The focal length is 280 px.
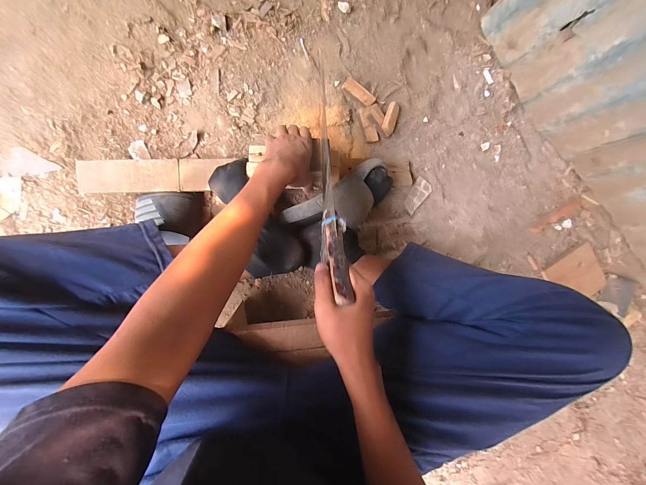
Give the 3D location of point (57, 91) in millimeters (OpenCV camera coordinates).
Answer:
(-482, -274, 512)

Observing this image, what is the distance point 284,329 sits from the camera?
1.469 feet

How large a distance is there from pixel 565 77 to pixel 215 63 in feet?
2.180

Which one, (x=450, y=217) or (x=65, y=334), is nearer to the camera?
(x=65, y=334)

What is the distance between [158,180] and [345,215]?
1.098ft

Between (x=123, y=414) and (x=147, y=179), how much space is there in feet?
1.413

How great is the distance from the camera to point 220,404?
326 millimetres

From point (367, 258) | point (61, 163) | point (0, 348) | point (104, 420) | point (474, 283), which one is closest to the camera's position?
point (104, 420)

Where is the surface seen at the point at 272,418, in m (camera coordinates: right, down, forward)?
(-0.060, 0.211, 0.337)

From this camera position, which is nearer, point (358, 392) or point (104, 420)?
point (104, 420)

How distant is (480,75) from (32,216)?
95.4cm

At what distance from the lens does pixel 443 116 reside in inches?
24.10

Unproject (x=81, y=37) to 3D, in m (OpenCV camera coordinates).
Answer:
(-0.429, -0.364, 0.500)

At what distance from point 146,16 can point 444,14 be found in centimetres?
59.8

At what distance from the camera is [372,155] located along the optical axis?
1.973 feet

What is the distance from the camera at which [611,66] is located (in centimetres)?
47.6

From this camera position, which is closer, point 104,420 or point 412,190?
point 104,420

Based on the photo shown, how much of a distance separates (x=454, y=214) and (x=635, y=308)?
56.2cm

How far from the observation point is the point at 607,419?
2.432 feet

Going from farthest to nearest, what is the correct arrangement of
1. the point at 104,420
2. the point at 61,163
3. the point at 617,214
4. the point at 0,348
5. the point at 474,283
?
the point at 617,214
the point at 61,163
the point at 474,283
the point at 0,348
the point at 104,420

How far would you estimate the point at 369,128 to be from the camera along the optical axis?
0.577 metres

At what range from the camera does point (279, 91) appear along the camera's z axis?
1.792ft

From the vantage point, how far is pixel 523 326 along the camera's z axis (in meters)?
0.344
